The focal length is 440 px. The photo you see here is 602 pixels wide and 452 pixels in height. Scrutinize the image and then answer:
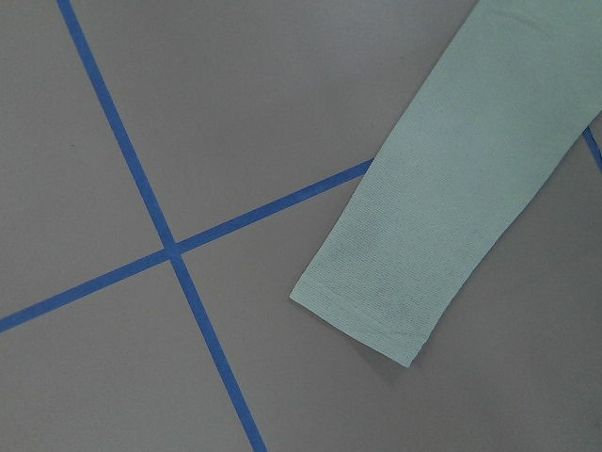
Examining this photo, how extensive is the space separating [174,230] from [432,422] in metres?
0.28

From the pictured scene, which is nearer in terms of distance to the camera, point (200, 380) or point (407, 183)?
point (200, 380)

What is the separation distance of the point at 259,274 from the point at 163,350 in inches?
3.91

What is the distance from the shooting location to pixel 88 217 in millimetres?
360

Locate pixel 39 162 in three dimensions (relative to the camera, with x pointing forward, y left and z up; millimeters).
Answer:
(358, 215, 54)

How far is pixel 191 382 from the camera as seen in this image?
359 millimetres

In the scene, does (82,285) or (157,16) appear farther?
(157,16)

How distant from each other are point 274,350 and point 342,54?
27.0 centimetres

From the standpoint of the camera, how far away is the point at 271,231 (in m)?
0.38

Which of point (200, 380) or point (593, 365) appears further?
point (593, 365)

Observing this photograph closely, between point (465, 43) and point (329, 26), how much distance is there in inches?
5.06

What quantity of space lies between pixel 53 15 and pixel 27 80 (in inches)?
2.37

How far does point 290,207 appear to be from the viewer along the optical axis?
1.248 ft

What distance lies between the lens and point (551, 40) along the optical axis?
16.60 inches

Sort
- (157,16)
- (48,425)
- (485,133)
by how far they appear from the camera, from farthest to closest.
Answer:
(485,133), (157,16), (48,425)

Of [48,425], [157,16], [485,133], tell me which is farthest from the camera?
[485,133]

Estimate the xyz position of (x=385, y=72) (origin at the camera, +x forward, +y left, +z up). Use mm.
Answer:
(401, -77, 142)

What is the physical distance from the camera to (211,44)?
383mm

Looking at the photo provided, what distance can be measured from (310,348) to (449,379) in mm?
126

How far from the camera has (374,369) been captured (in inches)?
14.89

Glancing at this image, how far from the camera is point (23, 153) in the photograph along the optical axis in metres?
0.36

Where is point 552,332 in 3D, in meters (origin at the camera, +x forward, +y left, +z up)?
(0.399, -0.229, -0.095)

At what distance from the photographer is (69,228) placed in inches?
14.06
